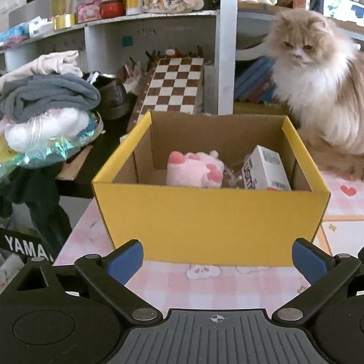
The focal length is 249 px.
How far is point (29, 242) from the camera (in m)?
0.729
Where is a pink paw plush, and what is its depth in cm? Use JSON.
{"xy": [192, 170], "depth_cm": 33.7}
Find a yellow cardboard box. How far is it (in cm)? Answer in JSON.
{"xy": [211, 215], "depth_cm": 24.1}
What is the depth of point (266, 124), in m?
0.401
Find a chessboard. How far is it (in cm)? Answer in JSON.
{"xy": [176, 83], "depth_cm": 57.8}
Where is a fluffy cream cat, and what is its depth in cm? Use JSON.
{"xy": [330, 92], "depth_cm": 43.8}
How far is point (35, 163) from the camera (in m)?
0.317
